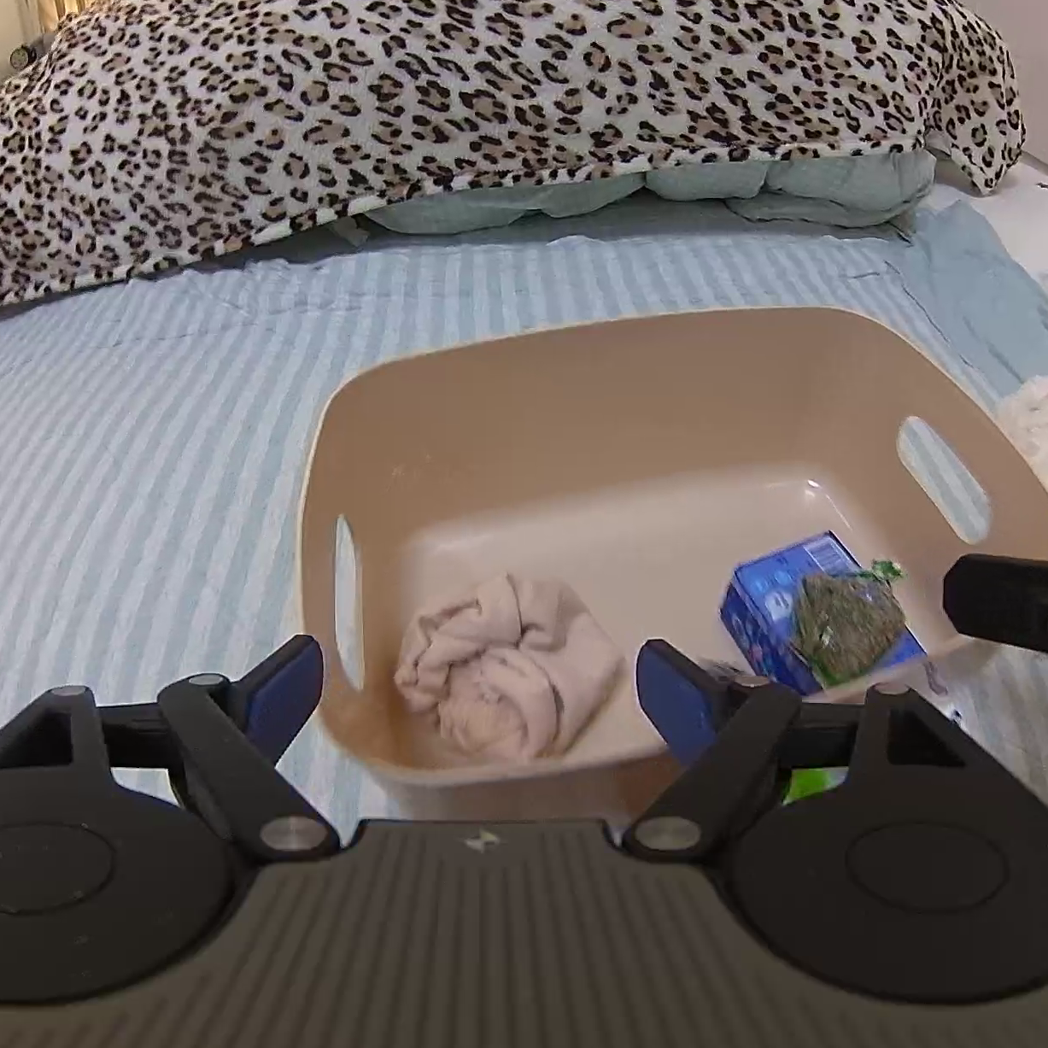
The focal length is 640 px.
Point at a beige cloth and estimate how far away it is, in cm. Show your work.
Position in the image: (512, 664)
Endpoints: (444, 737), (570, 588)
Size in pixels = √((570 − 444)² + (737 − 588)²) = 195 px
Physical size ≈ 8.3 cm
Distance = focal length × physical size ÷ size in pixels = 640 × 8.3 ÷ 195 = 27.2 cm
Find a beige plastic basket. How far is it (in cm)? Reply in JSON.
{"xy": [625, 459], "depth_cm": 34.8}
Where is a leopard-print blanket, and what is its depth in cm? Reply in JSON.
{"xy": [269, 90], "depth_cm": 48.1}
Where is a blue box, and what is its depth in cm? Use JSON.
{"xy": [758, 602], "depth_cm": 26.8}
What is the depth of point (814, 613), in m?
0.242
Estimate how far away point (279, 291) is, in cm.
54.4
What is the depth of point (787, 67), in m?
0.470
